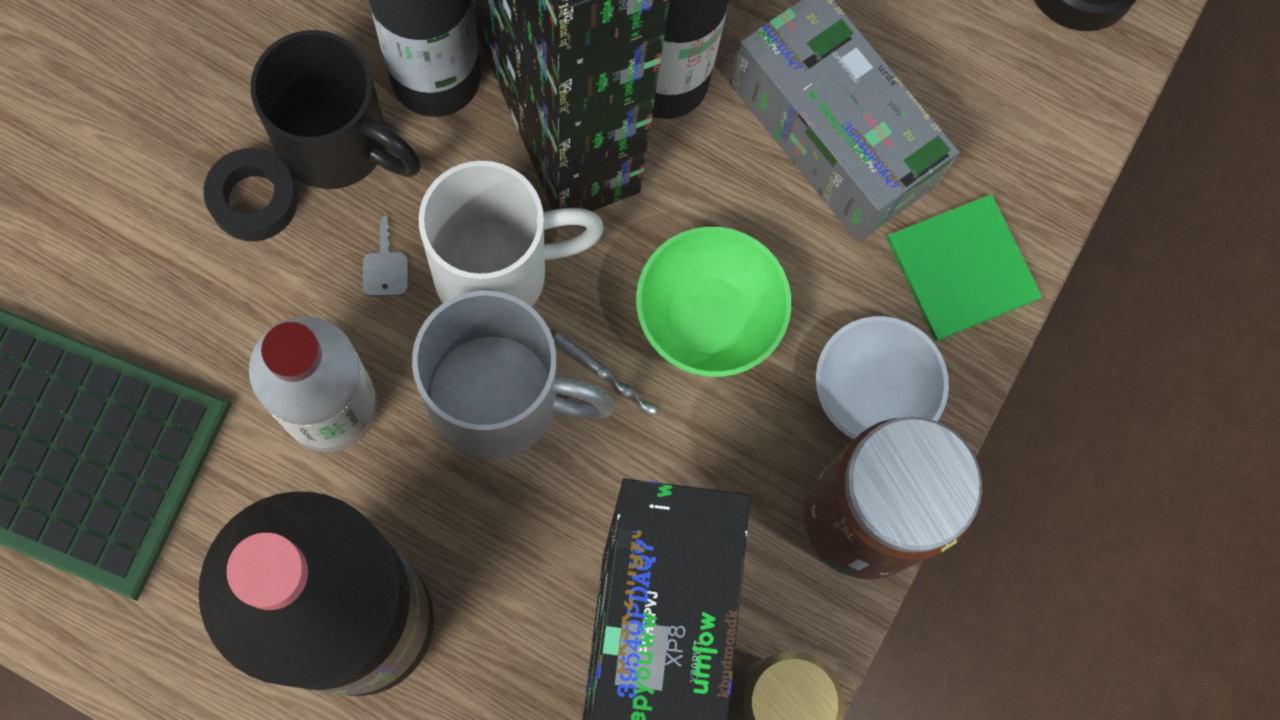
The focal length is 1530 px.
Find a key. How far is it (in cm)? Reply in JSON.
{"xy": [385, 268], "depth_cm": 97.0}
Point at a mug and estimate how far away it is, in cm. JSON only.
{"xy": [494, 232], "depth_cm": 97.8}
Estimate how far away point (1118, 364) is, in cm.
167.8
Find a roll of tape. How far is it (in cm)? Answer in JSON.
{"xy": [243, 169], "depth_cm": 96.9}
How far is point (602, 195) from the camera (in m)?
0.966
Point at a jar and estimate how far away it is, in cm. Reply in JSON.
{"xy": [893, 498], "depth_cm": 81.2}
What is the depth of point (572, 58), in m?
0.747
